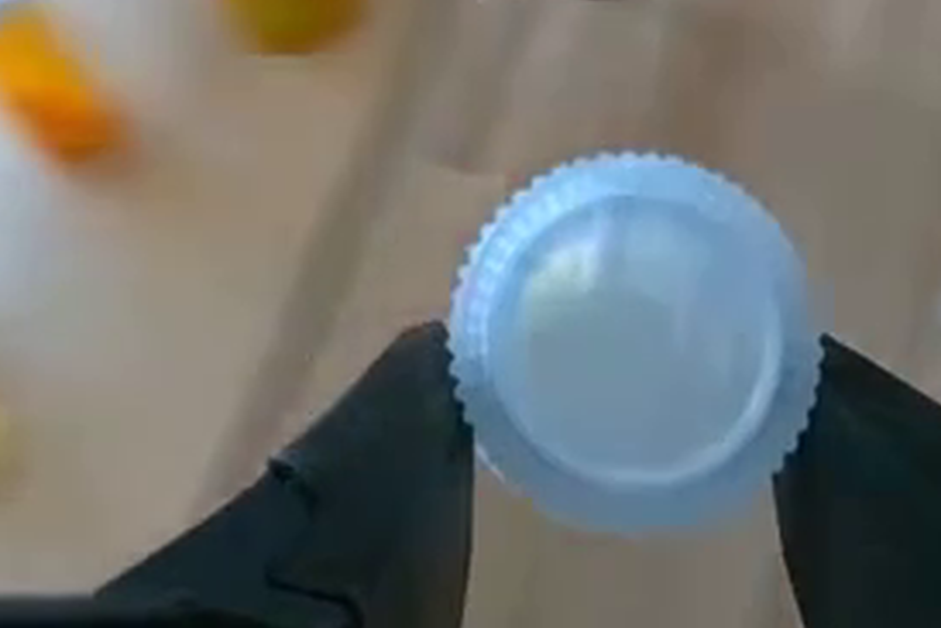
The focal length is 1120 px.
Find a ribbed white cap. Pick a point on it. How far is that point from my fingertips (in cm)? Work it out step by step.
Where the fingertips would meet: pixel (643, 386), depth ~ 11.0 cm
Ribbed white cap: pixel (633, 338), depth ~ 9.1 cm
Ahead = object depth - fingertip depth = 9.1 - 11.0 = -1.9 cm
Right of the fingertips ~ -0.2 cm
Down from the fingertips ~ -0.7 cm
Total distance = sqrt(ahead**2 + right**2 + down**2) = sqrt((-1.9)**2 + (-0.2)**2 + (-0.7)**2) = 2.0 cm
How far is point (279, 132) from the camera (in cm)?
28.5
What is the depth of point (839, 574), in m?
0.086
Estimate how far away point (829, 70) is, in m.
0.452
